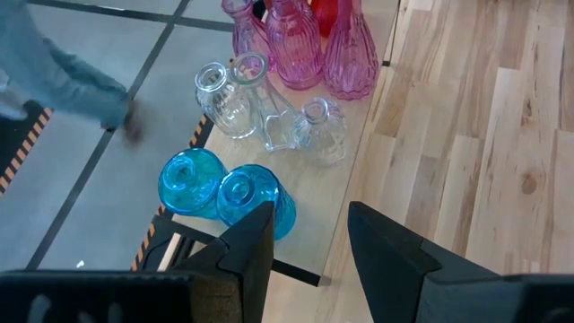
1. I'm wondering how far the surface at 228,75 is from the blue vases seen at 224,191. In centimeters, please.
My estimate is 12.0cm.
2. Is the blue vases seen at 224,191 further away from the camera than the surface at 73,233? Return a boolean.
False
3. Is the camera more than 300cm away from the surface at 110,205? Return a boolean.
False
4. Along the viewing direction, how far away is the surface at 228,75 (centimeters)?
It's about 29.1cm away.
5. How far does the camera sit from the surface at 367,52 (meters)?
Roughly 0.335m.
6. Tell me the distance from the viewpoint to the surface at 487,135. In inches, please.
It's 18.2in away.
